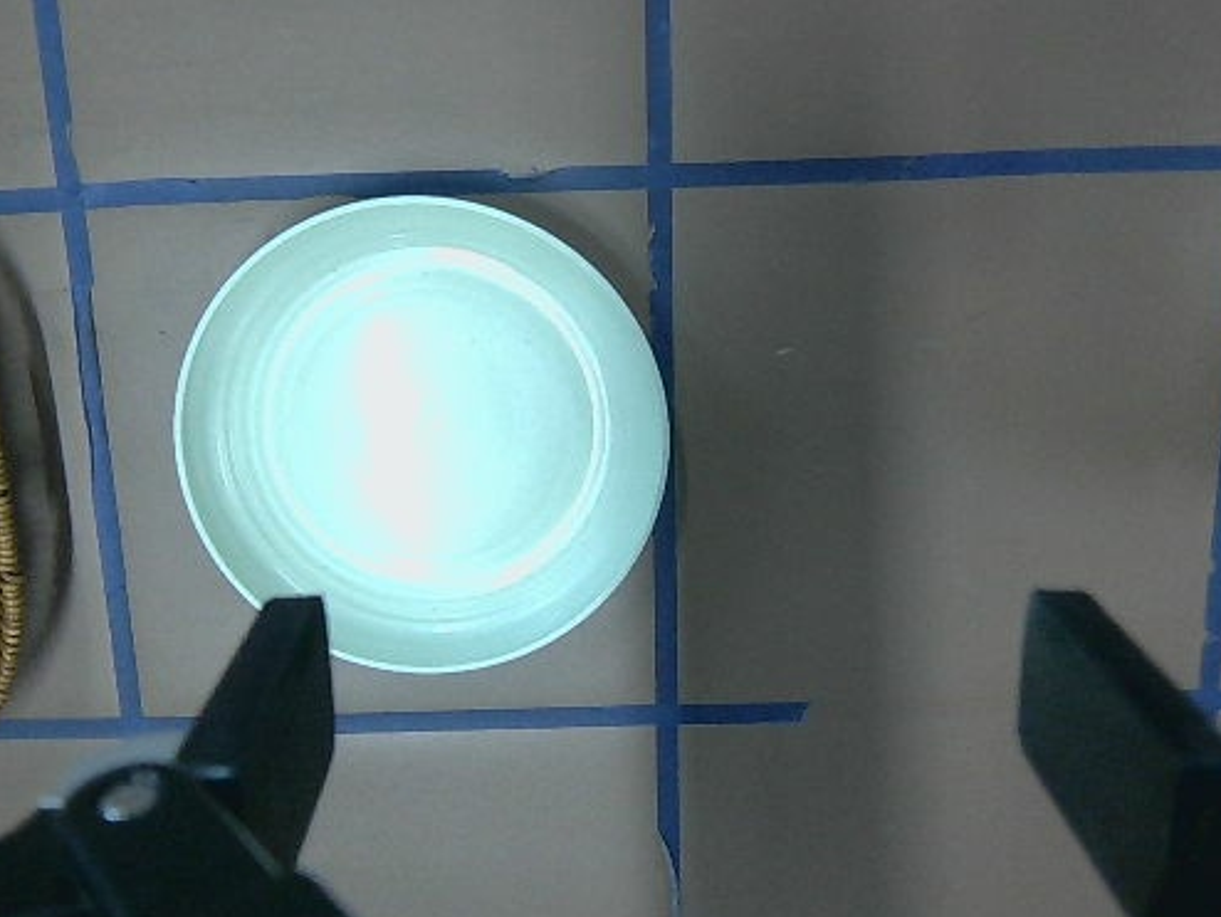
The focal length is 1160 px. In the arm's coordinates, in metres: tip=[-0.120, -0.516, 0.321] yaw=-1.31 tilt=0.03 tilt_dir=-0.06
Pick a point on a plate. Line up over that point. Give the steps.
Plate: at (426, 418)
Spot straight below the gripper: (630, 310)
Gap right in the picture ≈ -0.085 m
Gap up in the picture ≈ -0.046 m
Picture right, in the arm's axes = (cos(yaw), sin(yaw)) = (cos(-1.31), sin(-1.31)) = (0.258, -0.966)
Picture up, in the arm's axes = (-sin(yaw), cos(yaw)) = (0.966, 0.258)
Move = gap right × picture right + gap up × picture up = -0.085 × (0.258, -0.966) + (-0.046) × (0.966, 0.258) = (-0.066, 0.070) m
New position = tip + move = (-0.120, -0.516) + (-0.066, 0.070) = (-0.186, -0.446) m
Length of the move = √((-0.066)² + 0.070²) = 0.096 m
Lined up before moving (within 0.02 m)? 0.096 ≥ 0.02, so no
